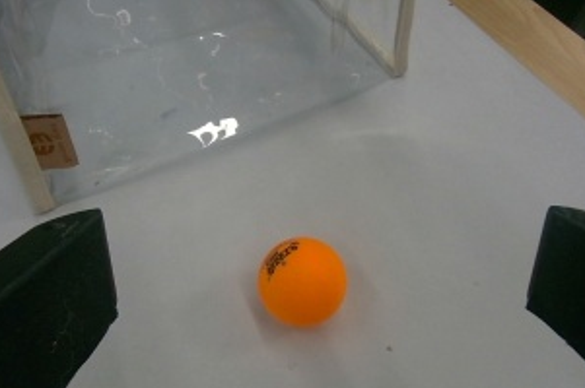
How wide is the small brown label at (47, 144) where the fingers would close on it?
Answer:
around 0.019 m
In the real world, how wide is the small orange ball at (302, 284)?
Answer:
around 0.039 m
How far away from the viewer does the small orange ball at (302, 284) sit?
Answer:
around 0.177 m
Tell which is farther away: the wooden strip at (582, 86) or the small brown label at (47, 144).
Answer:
the wooden strip
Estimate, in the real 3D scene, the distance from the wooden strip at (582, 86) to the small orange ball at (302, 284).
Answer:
around 0.295 m
